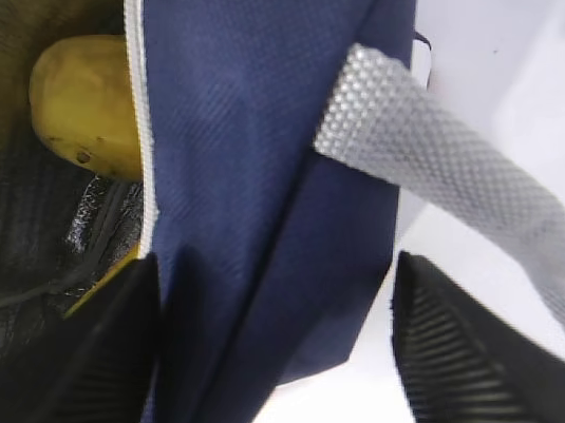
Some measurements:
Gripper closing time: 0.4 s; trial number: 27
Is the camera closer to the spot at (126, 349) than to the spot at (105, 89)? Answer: Yes
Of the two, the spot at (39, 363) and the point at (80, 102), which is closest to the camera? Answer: spot at (39, 363)
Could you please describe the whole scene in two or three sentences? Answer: A navy blue fabric item with pale edging and a light woven strap fills the middle of the view, against a white surface on the right. On the left there is a dark interior holding a rounded yellow item, with part of another yellow item below it. Two blurry dark gripper fingers reach in from the bottom edge.
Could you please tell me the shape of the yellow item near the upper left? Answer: Rounded, roughly oval
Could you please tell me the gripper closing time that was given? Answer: 0.4 s
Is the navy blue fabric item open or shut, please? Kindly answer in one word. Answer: Open
